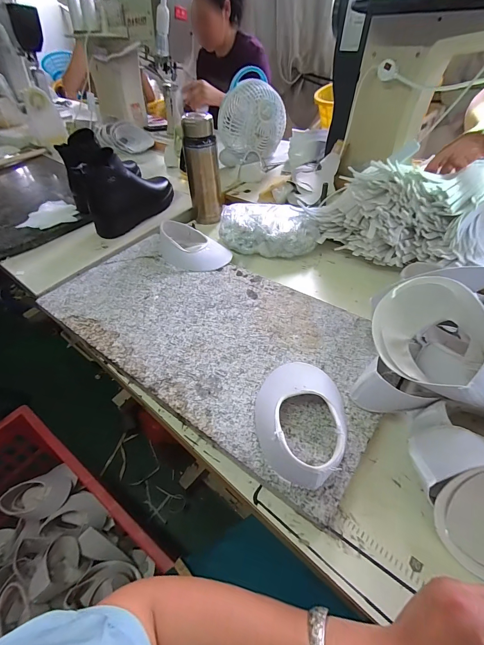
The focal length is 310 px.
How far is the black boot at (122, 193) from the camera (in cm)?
76.2
